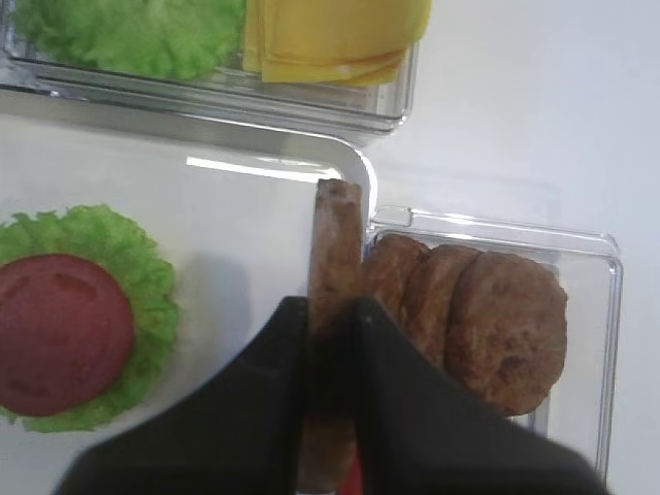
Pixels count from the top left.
**Question:** What's nearer the camera in this picture, the brown patty at (x=336, y=233) or point (x=74, y=402)? Reply in plain English.
**Answer:** Of the brown patty at (x=336, y=233) and point (x=74, y=402), nearest the camera position is the brown patty at (x=336, y=233).

**Question:** Guess how far the cheese at (x=330, y=37) is from the lens. Report lengths in centimetres. No need to be exact. Reply in plain English.
**Answer:** The cheese at (x=330, y=37) has a depth from the camera of 27 cm.

**Question:** Is it point (x=28, y=64) or the lettuce at (x=123, y=37) that's closer to the camera? Reply in plain English.
**Answer:** Between point (x=28, y=64) and the lettuce at (x=123, y=37), the one closer to the camera is point (x=28, y=64).

**Question:** What is the true 3D distance from the brown patty at (x=336, y=233) to the cheese at (x=330, y=37), in centimetres? No need to be exact. Reply in plain English.
**Answer:** The direct distance between the brown patty at (x=336, y=233) and the cheese at (x=330, y=37) works out to 17 cm.

**Question:** Need depth of point (x=94, y=438) from the camera. Report lengths in centimetres. No need to be exact. Reply in plain English.
**Answer:** Point (x=94, y=438) is at a depth of 29 cm.

**Question:** In terms of distance to the camera, which is greater: point (x=233, y=178) or point (x=292, y=427)? Reply in plain English.
**Answer:** Between point (x=292, y=427) and point (x=233, y=178), the one that lies farther from the camera is point (x=233, y=178).

**Question:** camera to point (x=169, y=190) distance pls
Report lengths in centimetres. No need to be exact. Reply in plain English.
**Answer:** Along the camera's viewing axis, point (x=169, y=190) is 30 cm out.

